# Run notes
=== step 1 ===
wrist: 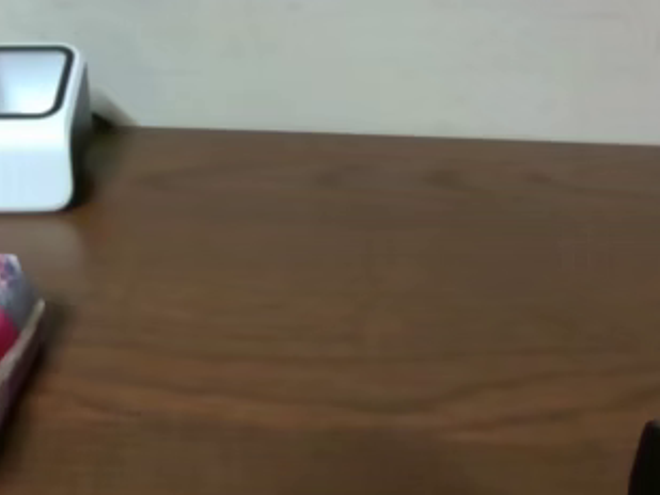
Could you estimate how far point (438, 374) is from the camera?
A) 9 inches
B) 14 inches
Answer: B)
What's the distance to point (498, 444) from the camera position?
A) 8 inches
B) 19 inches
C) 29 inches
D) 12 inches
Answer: D)
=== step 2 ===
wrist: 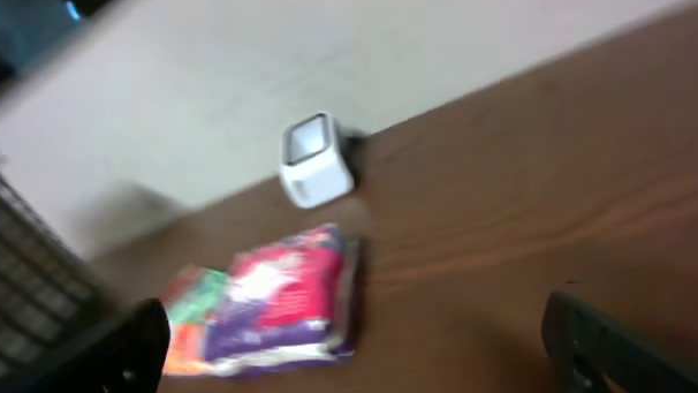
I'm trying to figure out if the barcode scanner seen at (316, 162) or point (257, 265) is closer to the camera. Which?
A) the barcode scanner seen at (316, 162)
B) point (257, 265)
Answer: B)
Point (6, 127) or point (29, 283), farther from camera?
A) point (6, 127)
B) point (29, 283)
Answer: A)
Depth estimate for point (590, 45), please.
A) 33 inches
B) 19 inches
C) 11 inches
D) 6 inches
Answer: B)
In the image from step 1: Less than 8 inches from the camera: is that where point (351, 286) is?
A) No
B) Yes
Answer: A)
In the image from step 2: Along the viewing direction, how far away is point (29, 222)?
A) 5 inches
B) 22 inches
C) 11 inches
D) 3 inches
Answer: B)
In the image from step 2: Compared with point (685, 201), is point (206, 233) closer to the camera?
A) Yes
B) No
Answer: B)
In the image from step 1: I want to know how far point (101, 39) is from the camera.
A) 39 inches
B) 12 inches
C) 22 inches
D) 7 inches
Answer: C)
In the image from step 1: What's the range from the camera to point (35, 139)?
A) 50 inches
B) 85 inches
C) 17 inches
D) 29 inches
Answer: C)
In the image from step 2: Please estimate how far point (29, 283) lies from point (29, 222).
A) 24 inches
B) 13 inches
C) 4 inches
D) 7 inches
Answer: C)
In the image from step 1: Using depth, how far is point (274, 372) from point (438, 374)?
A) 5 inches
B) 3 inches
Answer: B)
